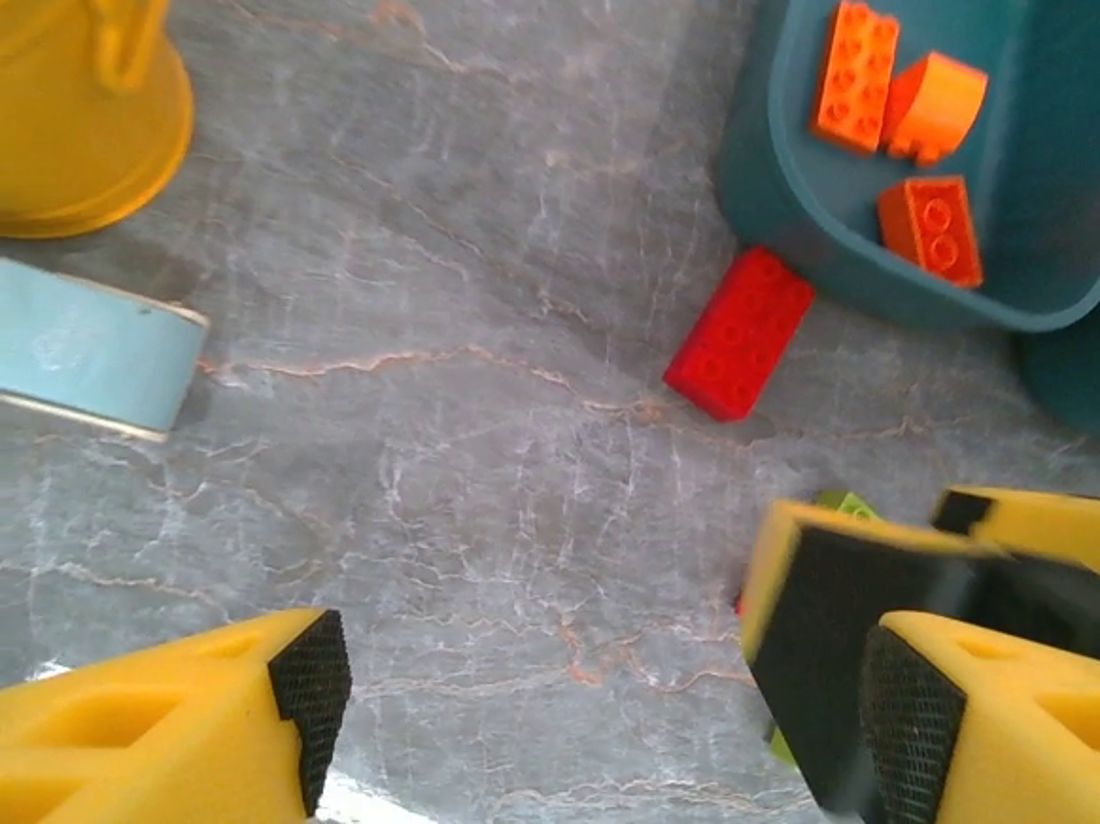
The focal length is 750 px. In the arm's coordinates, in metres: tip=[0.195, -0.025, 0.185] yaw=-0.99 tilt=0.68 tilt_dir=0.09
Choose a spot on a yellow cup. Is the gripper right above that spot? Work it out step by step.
Yellow cup: at (85, 87)
Where the gripper would land: (429, 536)
Offset right in the picture ≈ -0.093 m
Offset up in the picture ≈ 0.116 m
Picture right, in the arm's axes = (cos(yaw), sin(yaw)) = (cos(-0.99), sin(-0.99)) = (0.549, -0.836)
Picture up, in the arm's axes = (-sin(yaw), cos(yaw)) = (0.836, 0.549)
Move = offset right × picture right + offset up × picture up = -0.093 × (0.549, -0.836) + 0.116 × (0.836, 0.549) = (0.046, 0.141) m
Goal = tip + move = (0.195, -0.025) + (0.046, 0.141) = (0.241, 0.116) m
Length of the move = √(0.046² + 0.141²) = 0.148 m
Lined up (within 0.02 m)? 0.148 ≥ 0.02, so no
